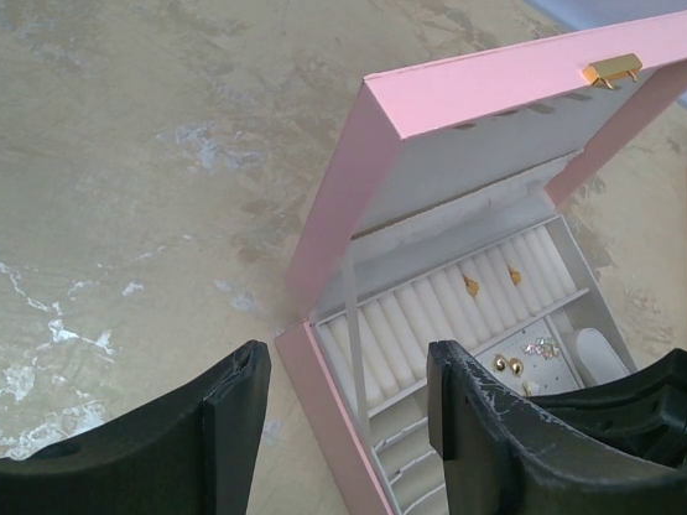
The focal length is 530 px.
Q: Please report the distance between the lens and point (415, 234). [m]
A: 0.325
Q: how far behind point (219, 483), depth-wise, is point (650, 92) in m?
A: 0.209
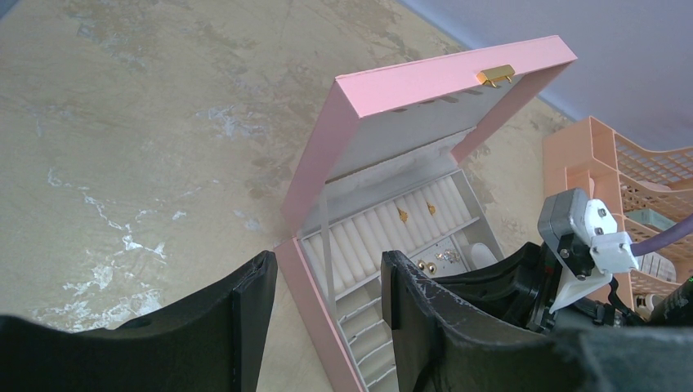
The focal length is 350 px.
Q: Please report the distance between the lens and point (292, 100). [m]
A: 0.445
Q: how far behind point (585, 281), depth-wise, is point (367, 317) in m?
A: 0.131
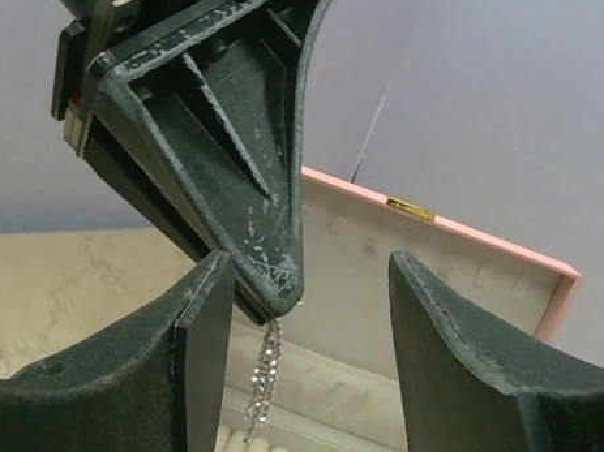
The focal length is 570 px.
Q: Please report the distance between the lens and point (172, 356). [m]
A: 0.087
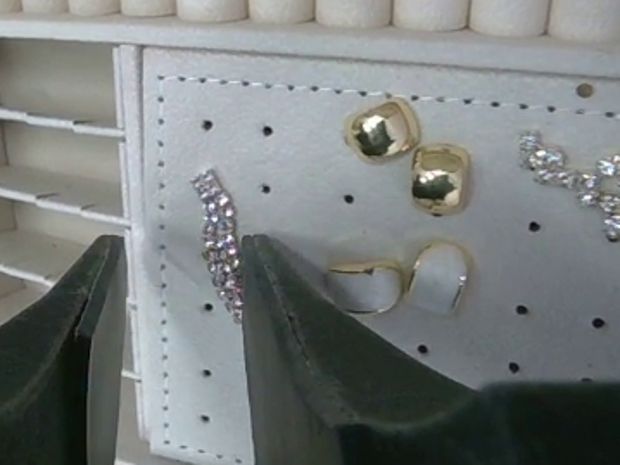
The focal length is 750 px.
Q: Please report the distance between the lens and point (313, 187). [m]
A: 0.144
